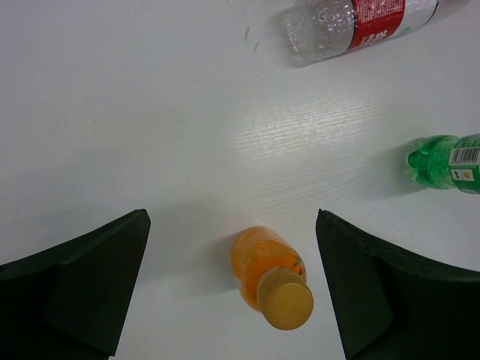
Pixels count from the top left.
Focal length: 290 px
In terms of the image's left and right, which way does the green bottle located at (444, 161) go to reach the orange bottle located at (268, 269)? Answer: left
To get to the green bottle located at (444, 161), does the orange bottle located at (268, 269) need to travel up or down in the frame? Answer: up
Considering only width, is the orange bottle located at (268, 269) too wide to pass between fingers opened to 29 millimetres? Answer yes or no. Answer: Yes
